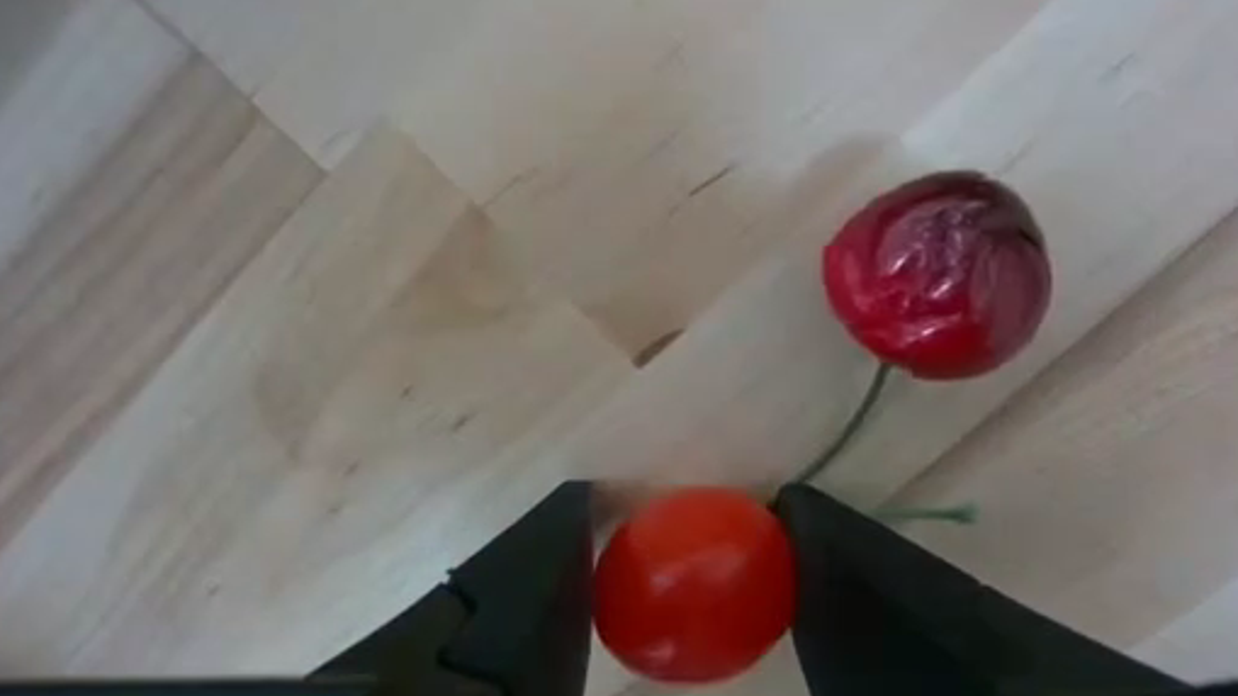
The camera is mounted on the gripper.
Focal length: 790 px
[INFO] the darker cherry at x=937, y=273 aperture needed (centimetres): 2
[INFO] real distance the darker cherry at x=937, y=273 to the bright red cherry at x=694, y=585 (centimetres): 4
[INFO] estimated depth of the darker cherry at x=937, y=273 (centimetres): 8
